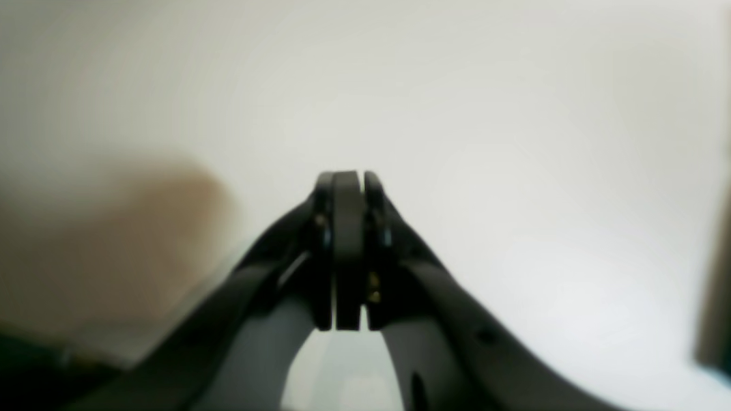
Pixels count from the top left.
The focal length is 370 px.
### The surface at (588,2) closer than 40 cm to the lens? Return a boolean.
true

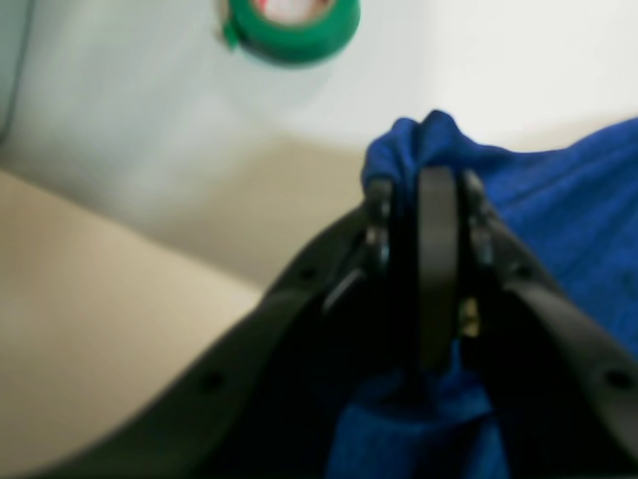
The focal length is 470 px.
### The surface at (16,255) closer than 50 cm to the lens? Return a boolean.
true

